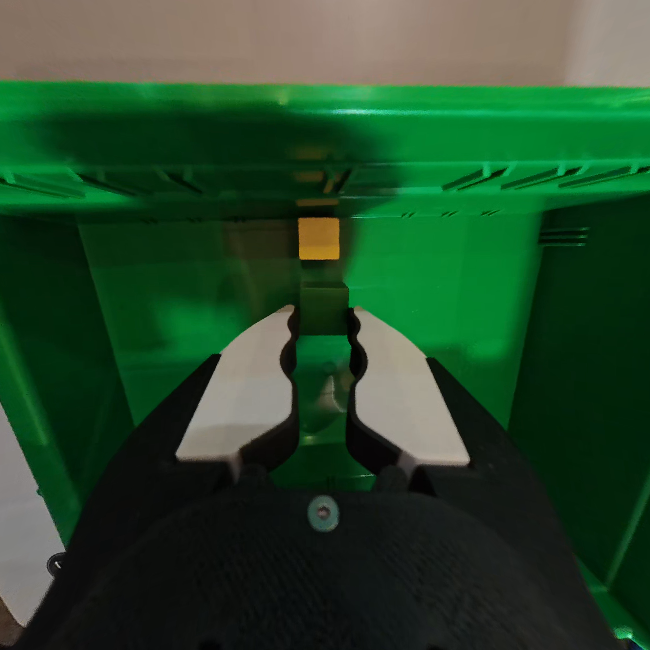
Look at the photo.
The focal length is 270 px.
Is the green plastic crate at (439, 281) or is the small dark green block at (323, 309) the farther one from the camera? The green plastic crate.
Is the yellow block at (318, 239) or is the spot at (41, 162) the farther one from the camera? The yellow block at (318, 239).
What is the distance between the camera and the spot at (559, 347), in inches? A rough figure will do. 6 in.
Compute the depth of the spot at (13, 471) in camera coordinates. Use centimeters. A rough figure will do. 19 cm.
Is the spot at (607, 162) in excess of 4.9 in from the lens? No.
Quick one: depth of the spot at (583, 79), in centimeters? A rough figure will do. 14 cm.
